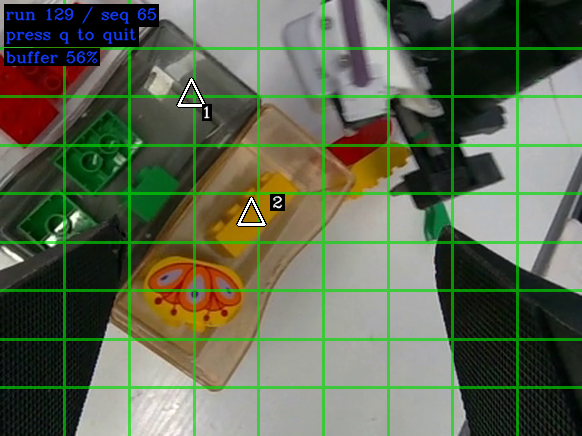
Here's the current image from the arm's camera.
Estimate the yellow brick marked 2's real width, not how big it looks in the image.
Somewhere near 2.6 centimetres.
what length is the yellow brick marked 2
It's about 6.6 centimetres long.
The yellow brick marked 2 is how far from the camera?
I'd say 36.2 centimetres.
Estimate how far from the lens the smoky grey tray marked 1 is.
The camera is 38.8 centimetres from the smoky grey tray marked 1.
